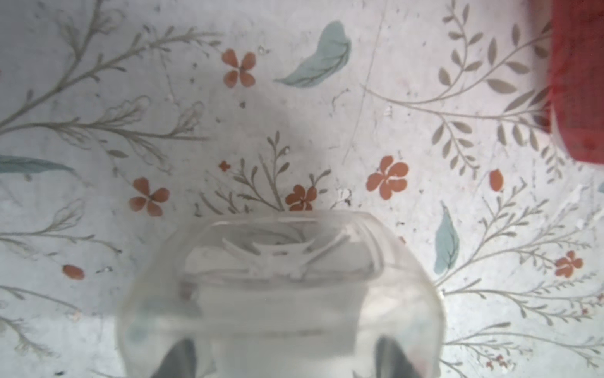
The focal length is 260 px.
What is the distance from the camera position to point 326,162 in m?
0.105

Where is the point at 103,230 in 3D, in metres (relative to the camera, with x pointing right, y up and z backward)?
(-0.077, -0.015, -0.095)

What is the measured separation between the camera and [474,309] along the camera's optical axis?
0.133m

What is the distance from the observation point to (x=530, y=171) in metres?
0.121

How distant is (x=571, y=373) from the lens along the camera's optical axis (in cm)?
15.4

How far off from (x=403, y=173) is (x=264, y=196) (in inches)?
2.27

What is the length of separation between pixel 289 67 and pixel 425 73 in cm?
5.2

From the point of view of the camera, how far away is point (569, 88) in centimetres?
10.1

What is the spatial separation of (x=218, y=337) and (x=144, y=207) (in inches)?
2.09

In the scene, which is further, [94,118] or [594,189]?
[594,189]

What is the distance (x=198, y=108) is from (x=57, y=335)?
0.108 m

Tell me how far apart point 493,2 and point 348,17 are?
0.054 m

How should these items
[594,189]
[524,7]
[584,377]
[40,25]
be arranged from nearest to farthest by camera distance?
[40,25]
[524,7]
[594,189]
[584,377]

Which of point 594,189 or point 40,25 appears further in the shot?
point 594,189

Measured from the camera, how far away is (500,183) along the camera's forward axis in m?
0.120

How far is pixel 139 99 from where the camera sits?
89 millimetres

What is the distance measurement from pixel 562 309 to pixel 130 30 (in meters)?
0.227

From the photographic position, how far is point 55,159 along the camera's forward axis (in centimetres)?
8.8

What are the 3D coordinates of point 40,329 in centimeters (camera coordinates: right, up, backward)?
(-11.0, -5.5, -9.8)

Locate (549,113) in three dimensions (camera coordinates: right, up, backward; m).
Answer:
(0.101, 0.028, -0.117)

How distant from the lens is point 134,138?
0.091 metres

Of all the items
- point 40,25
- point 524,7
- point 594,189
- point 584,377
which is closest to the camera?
point 40,25

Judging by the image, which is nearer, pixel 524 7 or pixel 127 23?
pixel 127 23
